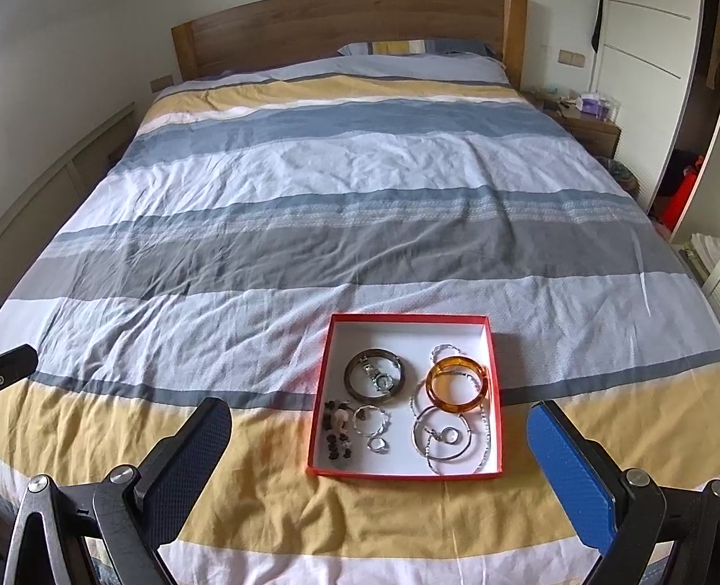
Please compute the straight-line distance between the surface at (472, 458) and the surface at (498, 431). 4.4 cm
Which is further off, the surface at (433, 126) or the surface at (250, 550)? The surface at (433, 126)
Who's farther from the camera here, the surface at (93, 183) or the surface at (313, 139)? The surface at (93, 183)
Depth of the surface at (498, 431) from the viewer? 33.6 cm
